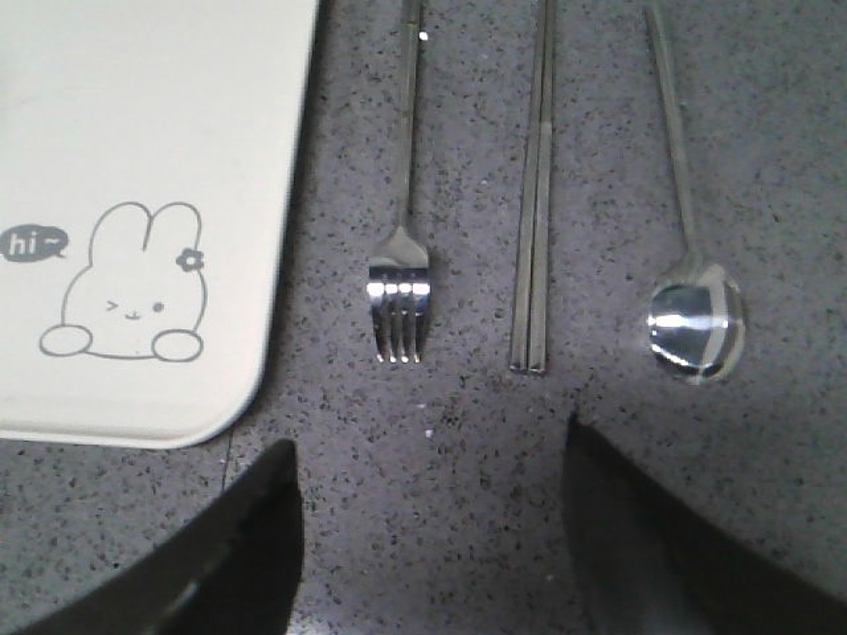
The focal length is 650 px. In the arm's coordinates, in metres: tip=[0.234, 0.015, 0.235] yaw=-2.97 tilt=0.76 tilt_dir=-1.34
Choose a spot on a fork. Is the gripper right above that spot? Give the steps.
Fork: at (399, 265)
Spot straight below the gripper: (455, 530)
Error right in the picture: about -0.019 m
Error up in the picture: about 0.098 m
Picture right, in the arm's axes = (cos(yaw), sin(yaw)) = (cos(-2.97), sin(-2.97)) = (-0.985, -0.171)
Picture up, in the arm's axes = (-sin(yaw), cos(yaw)) = (0.171, -0.985)
Move = error right * picture right + error up * picture up = -0.019 * (-0.985, -0.171) + 0.098 * (0.171, -0.985) = (0.035, -0.093) m
Target = tip + move = (0.234, 0.015) + (0.035, -0.093) = (0.269, -0.078) m
Distance to move = sqrt(0.035^2 + (-0.093)^2) = 0.099 m
Lined up (within 0.02 m)? 0.099 >= 0.02, so no
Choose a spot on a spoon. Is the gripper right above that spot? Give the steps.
Spoon: at (695, 320)
Spot straight below the gripper: (455, 530)
Error right in the picture: about 0.095 m
Error up in the picture: about 0.076 m
Picture right, in the arm's axes = (cos(yaw), sin(yaw)) = (cos(-2.97), sin(-2.97)) = (-0.985, -0.171)
Picture up, in the arm's axes = (-sin(yaw), cos(yaw)) = (0.171, -0.985)
Move = error right * picture right + error up * picture up = 0.095 * (-0.985, -0.171) + 0.076 * (0.171, -0.985) = (-0.081, -0.091) m
Target = tip + move = (0.234, 0.015) + (-0.081, -0.091) = (0.153, -0.076) m
Distance to move = sqrt((-0.081)^2 + (-0.091)^2) = 0.122 m
Lined up (within 0.02 m)? 0.122 >= 0.02, so no
